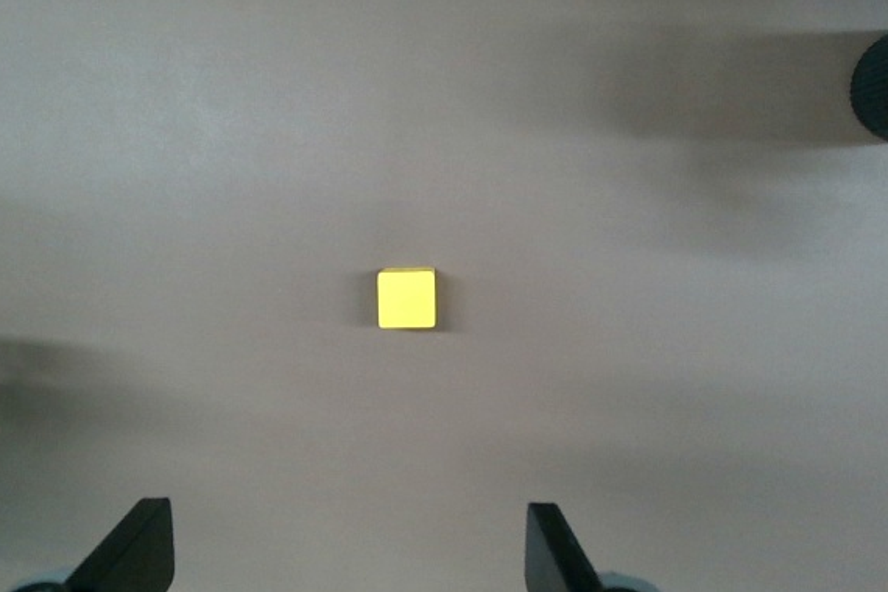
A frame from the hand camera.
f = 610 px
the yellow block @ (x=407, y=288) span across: 5.1 centimeters
